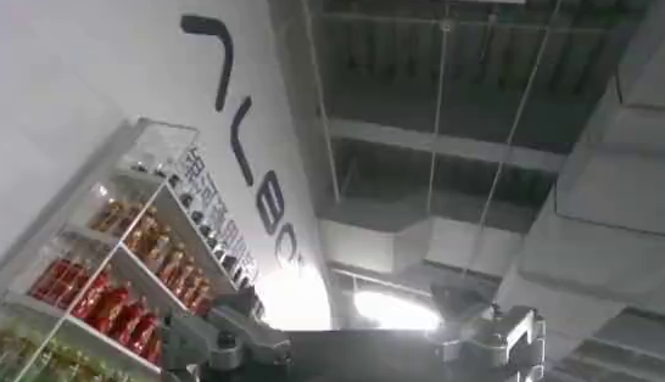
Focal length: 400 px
Less than 4.6m from the camera: is that where the spot at pixel (263, 27) is? Reply YES or NO.
Answer:
YES
i need the depth for the spot at pixel (216, 55)
Answer:
2.5m
Estimate the camera's range to the spot at pixel (613, 231).
Answer:
3.4m
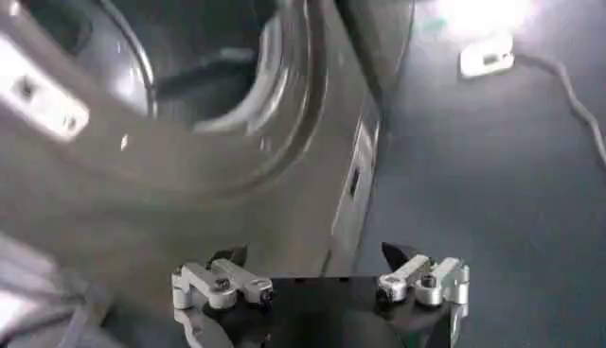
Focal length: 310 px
Less than 0.4m from the camera: is that where the spot at pixel (127, 193) is? Reply YES or NO.
Answer:
YES
i need the depth for the spot at pixel (97, 179)
Answer:
0.3m
Estimate the camera's range to the spot at pixel (513, 194).
Answer:
0.6m
